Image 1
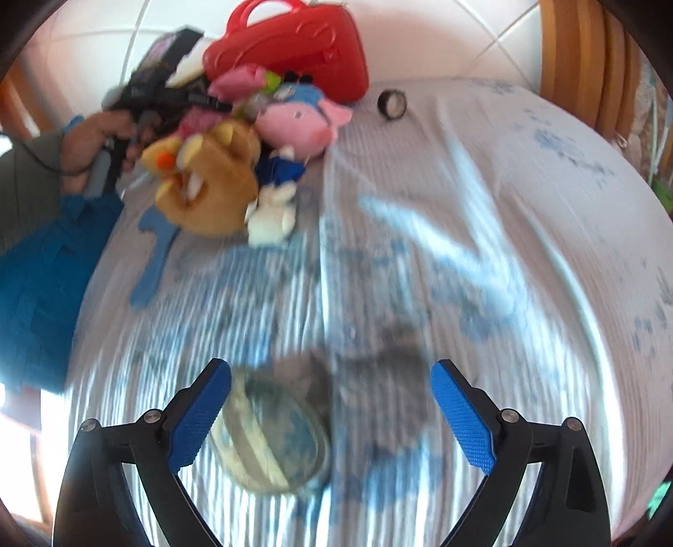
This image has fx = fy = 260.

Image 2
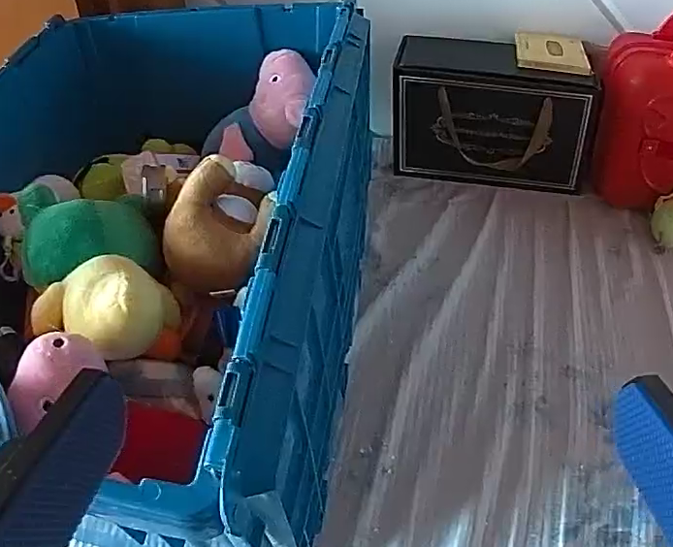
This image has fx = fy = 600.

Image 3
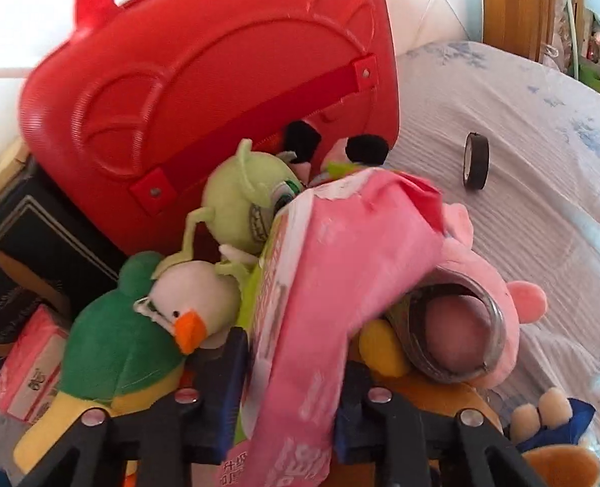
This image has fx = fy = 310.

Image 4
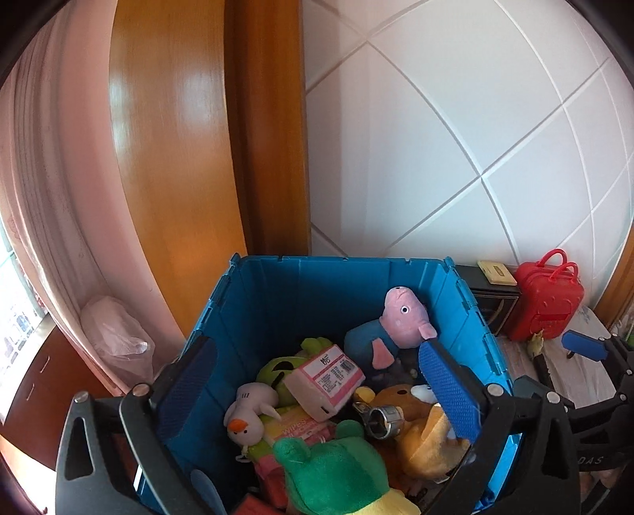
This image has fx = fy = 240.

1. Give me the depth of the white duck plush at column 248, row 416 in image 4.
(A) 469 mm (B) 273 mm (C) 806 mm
(B)
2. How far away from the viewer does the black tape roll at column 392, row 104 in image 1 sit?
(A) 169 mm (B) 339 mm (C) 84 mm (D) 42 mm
(B)
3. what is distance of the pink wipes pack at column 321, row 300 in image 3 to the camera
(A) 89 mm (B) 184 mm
(A)
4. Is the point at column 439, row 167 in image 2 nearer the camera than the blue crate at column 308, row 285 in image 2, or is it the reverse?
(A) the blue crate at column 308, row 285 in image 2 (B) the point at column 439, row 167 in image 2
(A)
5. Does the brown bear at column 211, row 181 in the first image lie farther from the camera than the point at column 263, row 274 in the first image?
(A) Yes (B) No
(B)
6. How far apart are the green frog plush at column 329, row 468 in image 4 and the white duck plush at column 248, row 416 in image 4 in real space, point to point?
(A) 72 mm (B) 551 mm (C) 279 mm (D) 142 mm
(D)
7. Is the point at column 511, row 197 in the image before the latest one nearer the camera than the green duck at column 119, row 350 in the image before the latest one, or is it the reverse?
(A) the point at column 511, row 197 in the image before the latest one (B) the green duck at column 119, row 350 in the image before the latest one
(B)
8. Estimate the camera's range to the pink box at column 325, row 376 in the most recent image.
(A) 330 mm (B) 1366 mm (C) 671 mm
(A)
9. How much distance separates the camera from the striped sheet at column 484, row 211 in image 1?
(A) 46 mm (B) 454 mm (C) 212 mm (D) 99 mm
(C)
